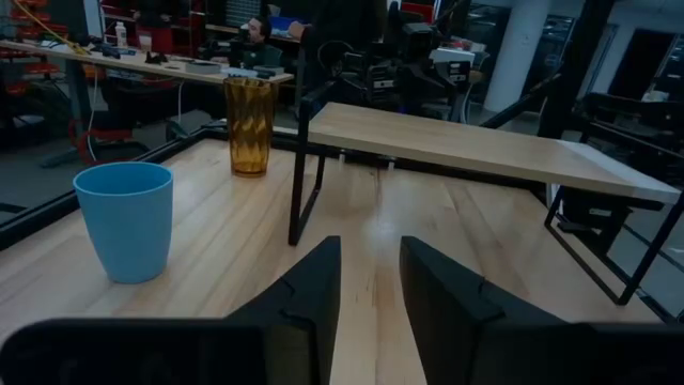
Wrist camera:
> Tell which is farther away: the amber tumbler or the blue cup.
The amber tumbler lies farther out.
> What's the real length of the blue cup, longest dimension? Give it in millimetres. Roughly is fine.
Around 119 mm, longest side.
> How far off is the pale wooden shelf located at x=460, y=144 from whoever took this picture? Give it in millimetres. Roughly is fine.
The depth is 418 mm.
